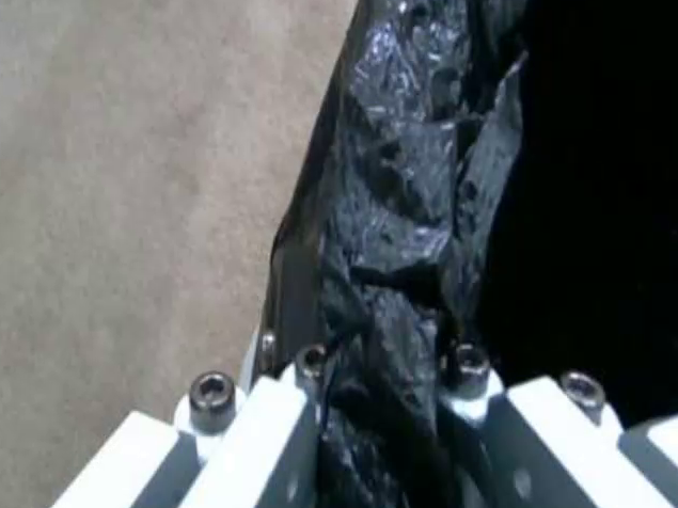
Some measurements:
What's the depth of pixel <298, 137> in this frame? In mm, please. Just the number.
624
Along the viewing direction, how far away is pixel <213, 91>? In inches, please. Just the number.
24.7
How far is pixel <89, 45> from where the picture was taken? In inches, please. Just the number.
24.1
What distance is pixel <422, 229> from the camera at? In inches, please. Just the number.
4.2
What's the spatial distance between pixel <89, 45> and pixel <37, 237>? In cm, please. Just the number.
22.0
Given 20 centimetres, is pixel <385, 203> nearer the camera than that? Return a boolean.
true
